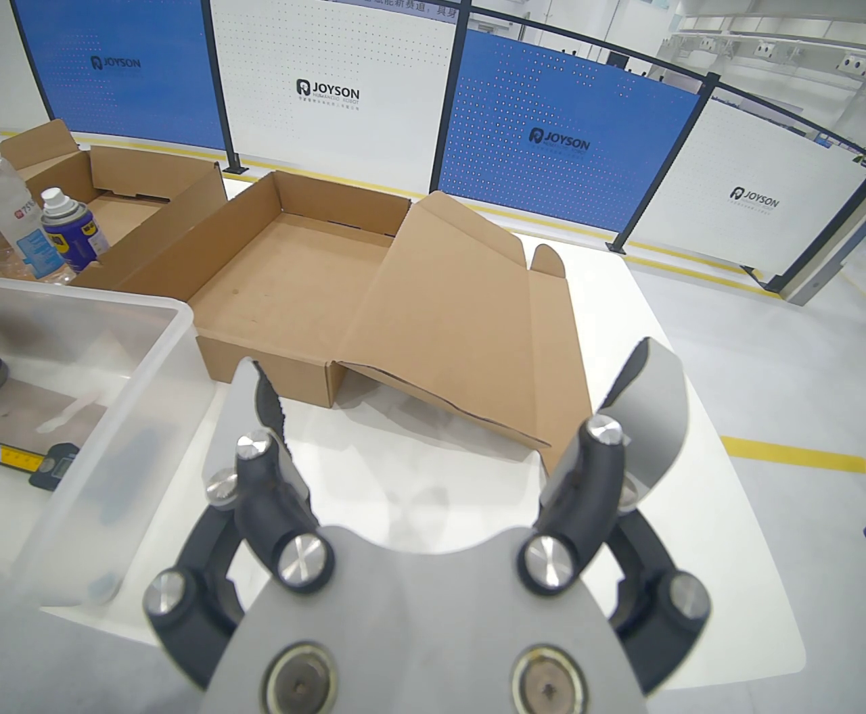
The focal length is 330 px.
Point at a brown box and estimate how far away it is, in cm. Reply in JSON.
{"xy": [295, 276], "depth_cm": 41.6}
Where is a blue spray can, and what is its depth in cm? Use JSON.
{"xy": [79, 239], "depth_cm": 29.3}
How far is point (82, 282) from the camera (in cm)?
28.1
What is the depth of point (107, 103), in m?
2.128
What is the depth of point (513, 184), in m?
2.286
